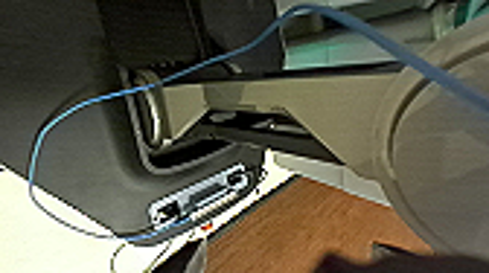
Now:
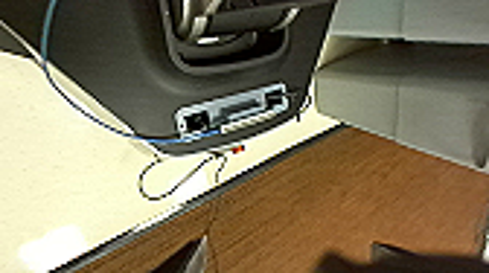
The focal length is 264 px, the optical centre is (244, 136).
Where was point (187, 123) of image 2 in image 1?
[160, 214]
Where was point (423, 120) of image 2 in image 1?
hidden
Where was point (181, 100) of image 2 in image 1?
[153, 196]
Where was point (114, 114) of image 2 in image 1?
[94, 221]
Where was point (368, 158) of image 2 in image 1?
[327, 199]
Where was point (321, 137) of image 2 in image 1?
[280, 189]
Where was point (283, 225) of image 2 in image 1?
out of view
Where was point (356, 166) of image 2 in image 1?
[317, 208]
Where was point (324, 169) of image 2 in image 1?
[288, 216]
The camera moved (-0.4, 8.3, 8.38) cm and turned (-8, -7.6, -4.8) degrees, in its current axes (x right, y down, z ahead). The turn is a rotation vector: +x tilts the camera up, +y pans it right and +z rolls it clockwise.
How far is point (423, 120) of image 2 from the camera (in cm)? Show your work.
Match in image 1: hidden, so can't triangulate
Depth by eye ≈ 73.0 cm
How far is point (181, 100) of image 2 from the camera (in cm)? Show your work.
Match in image 1: (153, 196)
Lens distortion: small
With the camera's turn undone = (153, 196) rotated by (8, 7.6, 4.8) degrees = (189, 151)
Disparity in y = 151 − 100 = 51 px
Pixels from centre = 151 − 136 = 15 px
Depth = (focal length × move down − pixels from centre × move ahead) ÷ disparity = (264 × 8.3 − 15 × 8.38) ÷ 51 = (2191.2 − 125.7) ÷ 51 = 2065.5 ÷ 51 = 40.5 cm
